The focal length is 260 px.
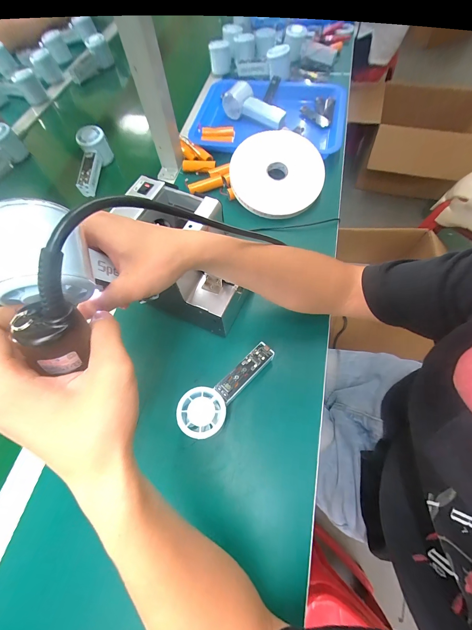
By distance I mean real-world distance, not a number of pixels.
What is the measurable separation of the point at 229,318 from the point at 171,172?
1.281ft

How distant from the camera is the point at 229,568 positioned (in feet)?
0.779

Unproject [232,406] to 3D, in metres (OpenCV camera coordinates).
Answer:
(-0.005, 0.128, 0.368)

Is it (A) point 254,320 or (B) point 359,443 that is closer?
(A) point 254,320

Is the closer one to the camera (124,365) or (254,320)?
(124,365)

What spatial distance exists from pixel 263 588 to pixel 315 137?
79.5 centimetres

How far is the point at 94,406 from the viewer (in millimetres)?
161

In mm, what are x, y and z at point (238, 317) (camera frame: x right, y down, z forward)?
(3, 3, 400)

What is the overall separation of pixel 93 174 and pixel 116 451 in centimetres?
58.3

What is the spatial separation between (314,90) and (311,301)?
2.001 feet

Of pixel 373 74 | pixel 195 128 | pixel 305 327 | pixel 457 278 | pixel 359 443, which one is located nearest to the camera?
pixel 457 278

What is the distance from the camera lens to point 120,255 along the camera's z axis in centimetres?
22.4

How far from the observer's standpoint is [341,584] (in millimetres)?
532

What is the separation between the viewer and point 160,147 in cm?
54.0

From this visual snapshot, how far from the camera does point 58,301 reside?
0.487ft

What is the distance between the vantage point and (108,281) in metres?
0.223

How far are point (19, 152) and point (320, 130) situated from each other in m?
0.712

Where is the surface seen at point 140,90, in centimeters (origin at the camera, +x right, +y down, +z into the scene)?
(-16.6, -38.9, 45.3)

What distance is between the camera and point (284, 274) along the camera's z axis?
313 millimetres

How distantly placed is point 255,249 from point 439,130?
1.754m

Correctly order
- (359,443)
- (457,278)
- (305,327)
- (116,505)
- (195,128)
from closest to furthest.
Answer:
(116,505) → (457,278) → (305,327) → (359,443) → (195,128)

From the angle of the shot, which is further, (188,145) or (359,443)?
(188,145)

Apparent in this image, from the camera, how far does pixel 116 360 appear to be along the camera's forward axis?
0.170 metres
